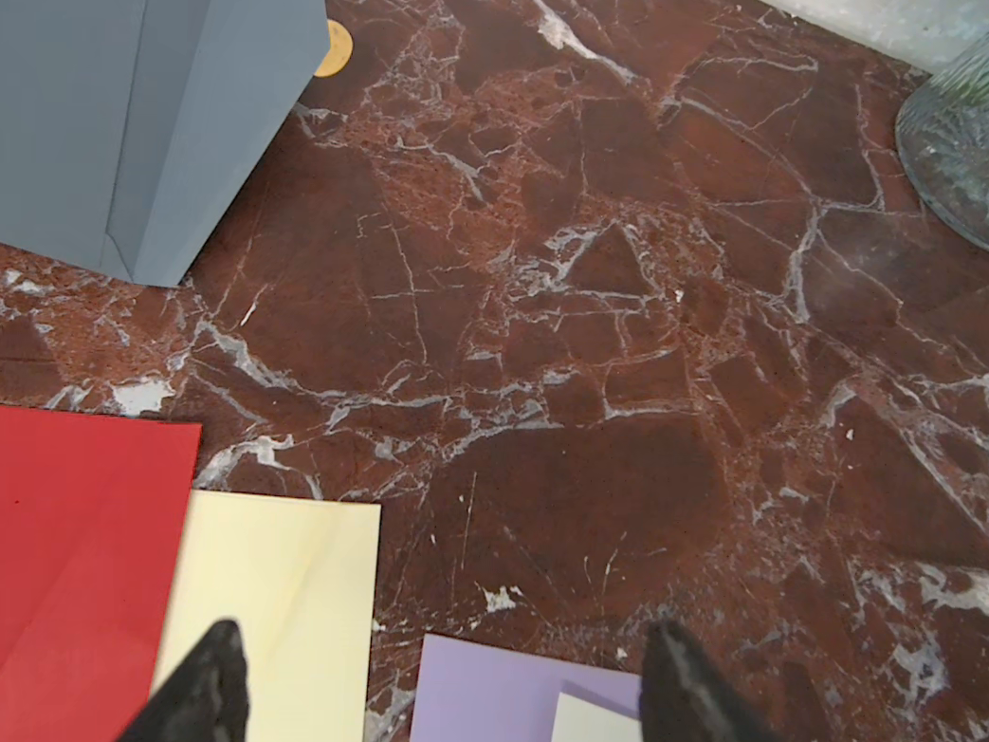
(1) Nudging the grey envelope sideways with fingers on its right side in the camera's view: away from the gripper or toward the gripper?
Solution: Away from the gripper
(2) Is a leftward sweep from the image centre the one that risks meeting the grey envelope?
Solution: Yes
